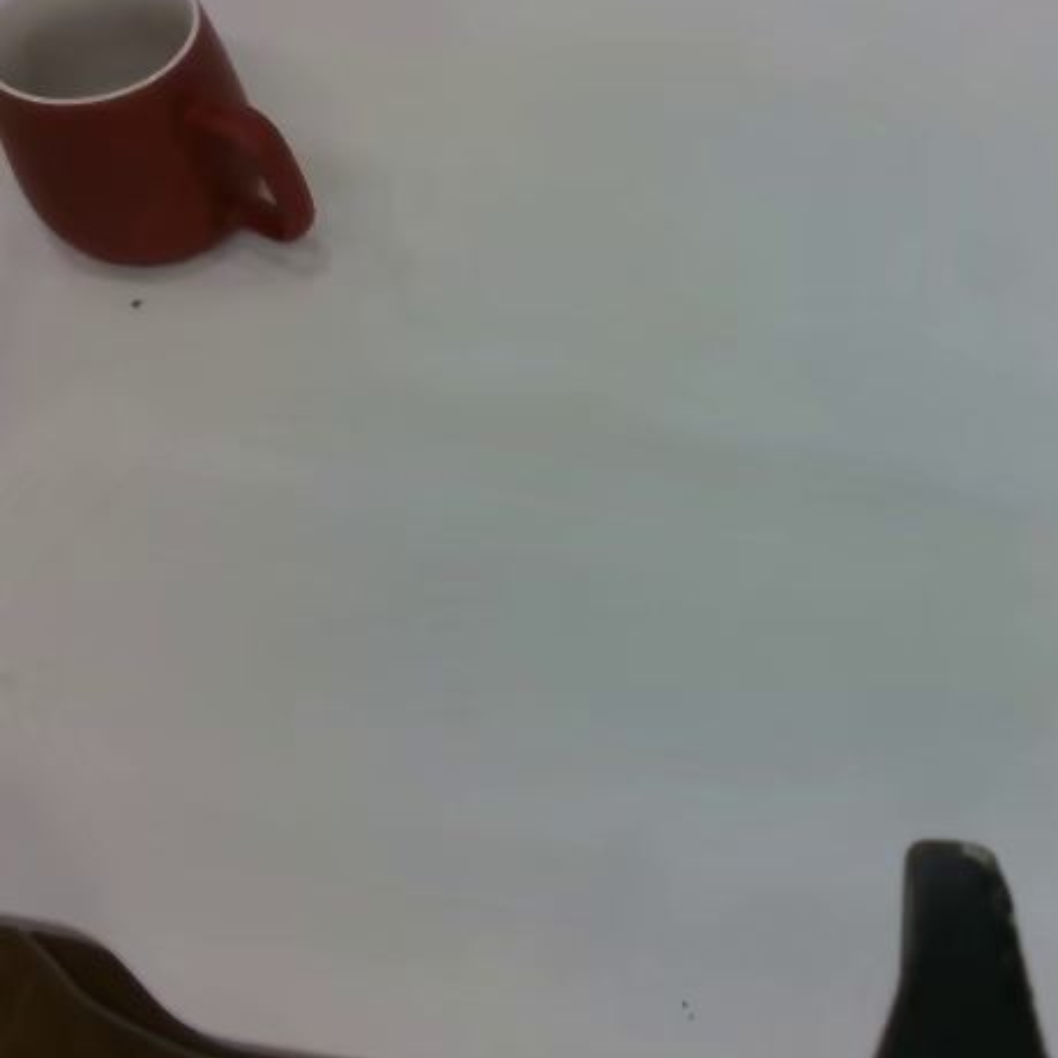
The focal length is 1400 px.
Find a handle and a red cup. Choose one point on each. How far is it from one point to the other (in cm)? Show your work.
Handle: pixel (284, 220), depth ~ 56.3 cm
Red cup: pixel (141, 153), depth ~ 52.2 cm
Gap in the image plane ~ 4.2 cm
Depth gap = 56.3 - 52.2 = 4.1 cm
Straight-line distance = sqrt(gap in the image plane**2 + depth gap**2) = sqrt(4.2**2 + 4.1**2) = 5.9 cm
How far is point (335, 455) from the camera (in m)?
0.546
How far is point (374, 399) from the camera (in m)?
0.559
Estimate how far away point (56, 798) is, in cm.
47.7
